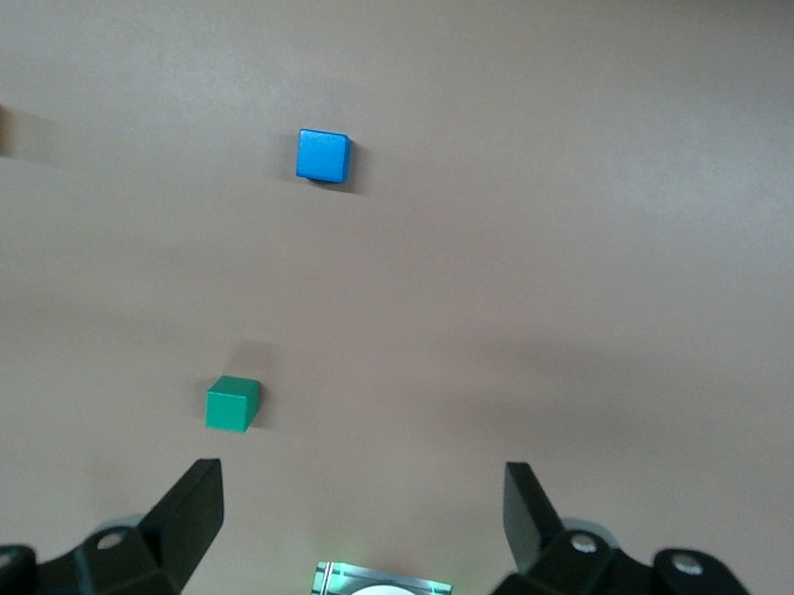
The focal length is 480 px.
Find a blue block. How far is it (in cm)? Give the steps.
Position in the image: (324, 151)
Endpoints: (298, 153), (348, 159)
Size in the image = sqrt((348 - 298)^2 + (159 - 153)^2) = 50 px
Real size ≈ 5.4 cm
Distance from the camera = focal length * real size / size in the image = 480 * 5.4 / 50 = 51.8 cm
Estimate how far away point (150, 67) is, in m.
0.53
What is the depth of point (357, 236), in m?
0.58
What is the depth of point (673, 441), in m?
0.63
